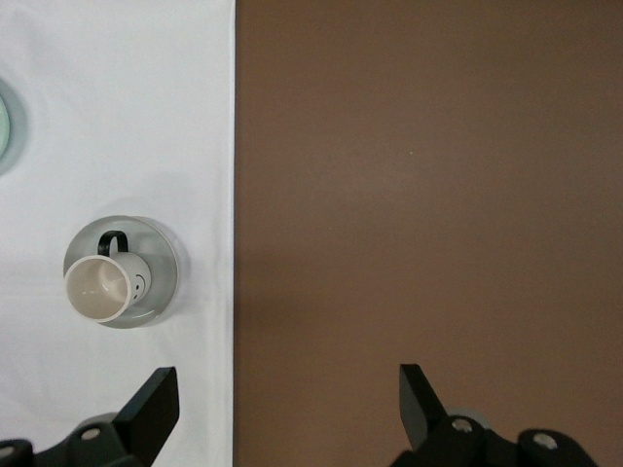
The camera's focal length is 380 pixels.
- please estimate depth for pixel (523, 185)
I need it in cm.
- 60.4 cm
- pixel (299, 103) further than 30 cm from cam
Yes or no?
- yes
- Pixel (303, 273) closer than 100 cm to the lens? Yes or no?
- yes
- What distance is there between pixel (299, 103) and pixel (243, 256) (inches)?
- 10.2 in
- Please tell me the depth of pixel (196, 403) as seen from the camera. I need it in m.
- 0.632 m
